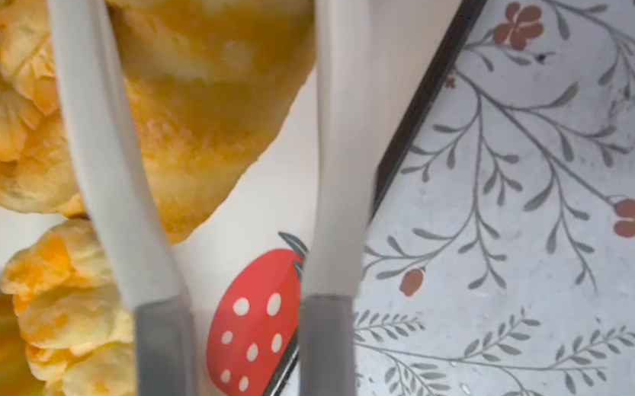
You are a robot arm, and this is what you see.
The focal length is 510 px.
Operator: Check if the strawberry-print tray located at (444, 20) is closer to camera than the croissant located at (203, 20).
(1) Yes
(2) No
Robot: 2
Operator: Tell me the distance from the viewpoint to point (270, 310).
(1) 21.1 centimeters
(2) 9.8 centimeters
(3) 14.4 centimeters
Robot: 1
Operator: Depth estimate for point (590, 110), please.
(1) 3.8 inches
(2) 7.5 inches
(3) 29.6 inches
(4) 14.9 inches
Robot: 2
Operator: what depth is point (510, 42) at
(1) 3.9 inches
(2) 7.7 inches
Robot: 2
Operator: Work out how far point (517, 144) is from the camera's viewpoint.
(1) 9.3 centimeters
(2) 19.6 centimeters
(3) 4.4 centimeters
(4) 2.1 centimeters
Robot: 2
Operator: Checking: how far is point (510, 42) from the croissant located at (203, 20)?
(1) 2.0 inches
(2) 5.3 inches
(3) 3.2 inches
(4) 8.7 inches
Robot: 2
